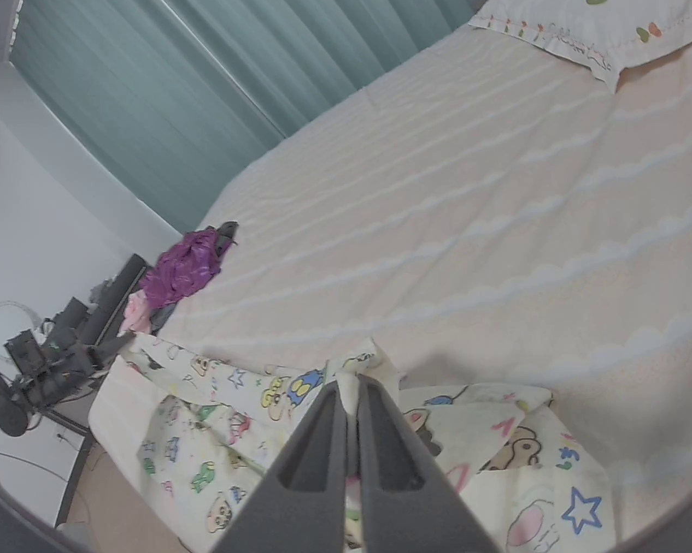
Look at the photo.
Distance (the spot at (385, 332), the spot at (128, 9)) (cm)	220
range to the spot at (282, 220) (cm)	62
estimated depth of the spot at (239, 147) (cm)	170
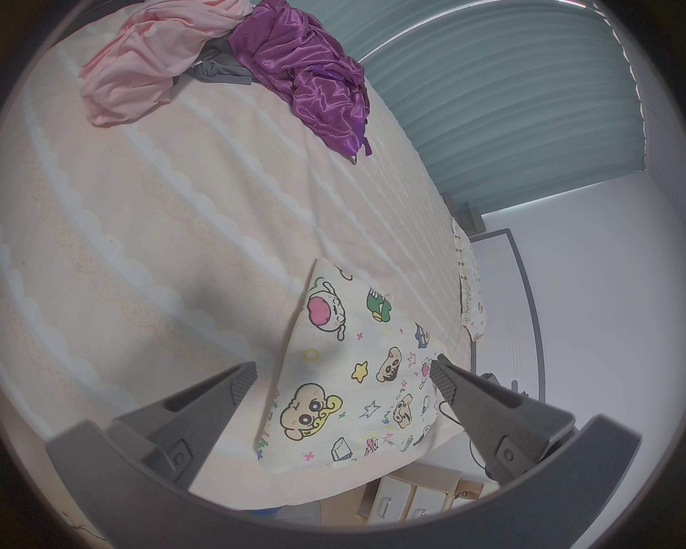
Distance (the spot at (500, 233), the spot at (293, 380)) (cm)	180
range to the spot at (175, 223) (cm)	11
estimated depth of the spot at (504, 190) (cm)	122
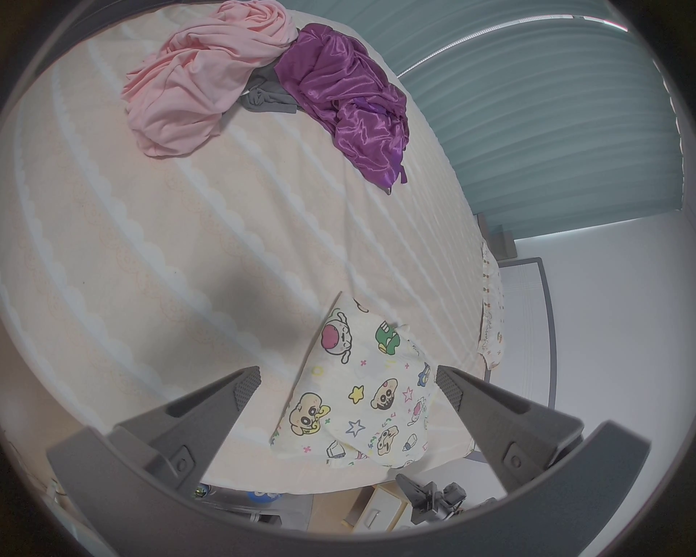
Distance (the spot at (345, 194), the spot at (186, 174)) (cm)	21
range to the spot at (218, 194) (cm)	15
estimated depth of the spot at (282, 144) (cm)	21
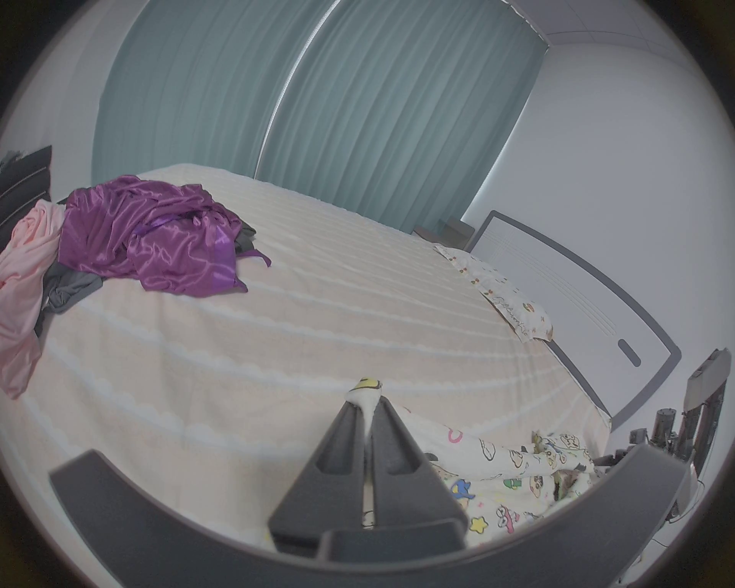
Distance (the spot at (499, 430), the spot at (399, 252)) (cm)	69
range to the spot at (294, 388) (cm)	20
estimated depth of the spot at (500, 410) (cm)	29
